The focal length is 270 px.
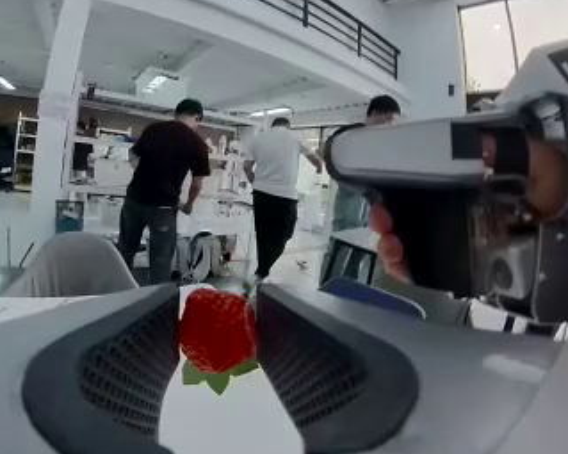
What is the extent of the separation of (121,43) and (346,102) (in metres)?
4.237

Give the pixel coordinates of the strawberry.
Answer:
[216, 328]

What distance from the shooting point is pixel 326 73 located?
10.341ft

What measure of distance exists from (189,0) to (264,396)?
9.193ft

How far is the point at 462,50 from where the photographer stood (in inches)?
157.05

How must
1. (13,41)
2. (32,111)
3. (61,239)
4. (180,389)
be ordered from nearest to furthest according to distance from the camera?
(180,389) < (61,239) < (13,41) < (32,111)

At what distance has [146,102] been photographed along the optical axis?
1.930 m

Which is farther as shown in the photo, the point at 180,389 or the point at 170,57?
the point at 170,57

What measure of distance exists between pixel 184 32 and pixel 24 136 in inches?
213.77

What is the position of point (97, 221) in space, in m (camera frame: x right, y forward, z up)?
(-1.809, 2.264, -0.029)

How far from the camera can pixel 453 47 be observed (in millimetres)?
4048

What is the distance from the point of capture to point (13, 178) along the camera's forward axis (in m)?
4.216

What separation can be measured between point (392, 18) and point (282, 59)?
3.911 metres

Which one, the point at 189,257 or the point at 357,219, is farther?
the point at 189,257

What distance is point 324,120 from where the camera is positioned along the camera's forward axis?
591.2cm

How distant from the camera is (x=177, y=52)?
2.914 m

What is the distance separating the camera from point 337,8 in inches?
129.04

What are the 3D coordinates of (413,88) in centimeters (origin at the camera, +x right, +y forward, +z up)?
(261.9, 463.8, 249.8)
